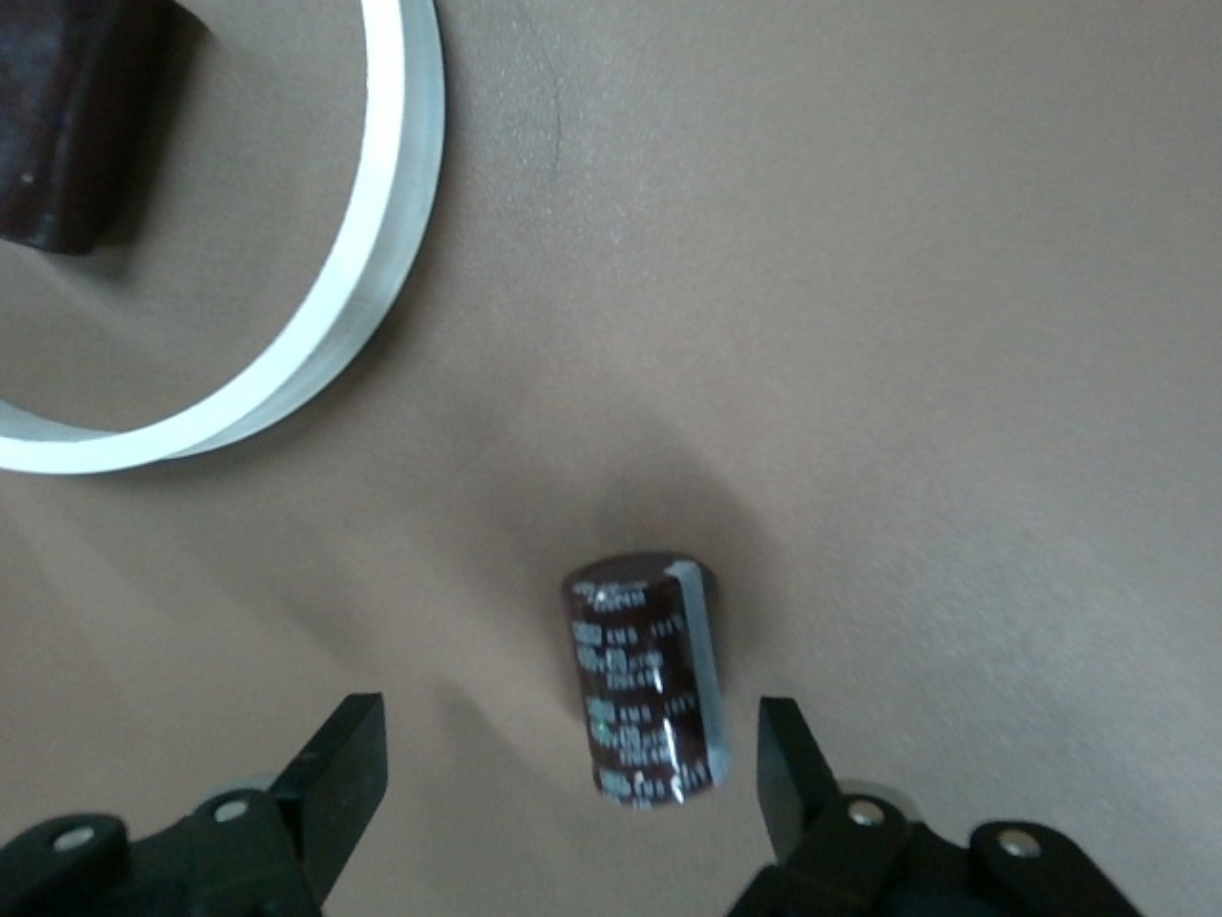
Prompt: How far does the electrolytic capacitor extend at its longest, in centimeters? Round it. Just the number.
Response: 5

Prompt: Can I get the width of the electrolytic capacitor, in centimeters? Round it. Just the number.
Response: 3

